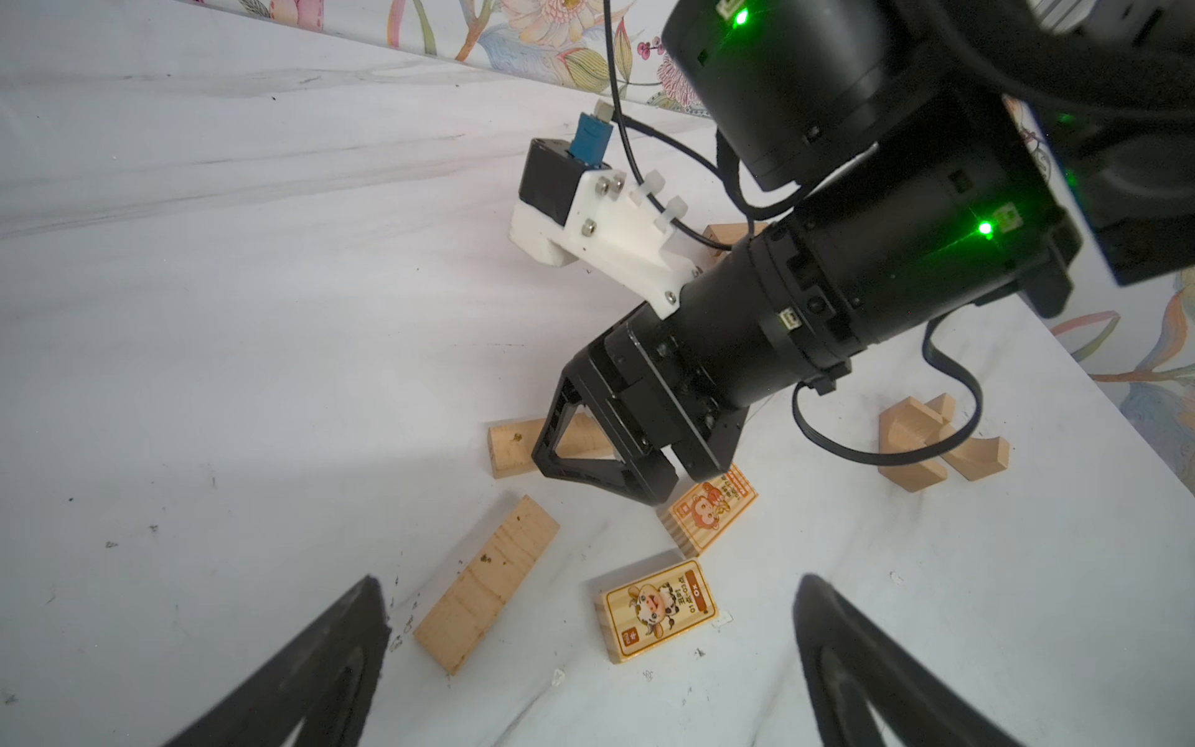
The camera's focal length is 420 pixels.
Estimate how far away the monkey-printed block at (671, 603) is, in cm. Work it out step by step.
Real size ~ 6.0 cm
Edges: (604, 631), (708, 588)
Size in the image = sqrt((708 - 604)**2 + (631 - 588)**2) = 113 px
Depth = focal length * real size / size in the image = 420 * 6.0 / 113 = 22.3 cm
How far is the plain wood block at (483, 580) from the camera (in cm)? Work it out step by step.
Real size ~ 2.5 cm
Edges: (465, 567), (508, 600)
Size in the image = sqrt((508 - 465)**2 + (600 - 567)**2) = 54 px
Depth = focal length * real size / size in the image = 420 * 2.5 / 54 = 19.4 cm
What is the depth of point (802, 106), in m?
0.12
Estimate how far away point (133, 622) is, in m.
0.17
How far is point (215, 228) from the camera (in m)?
0.27
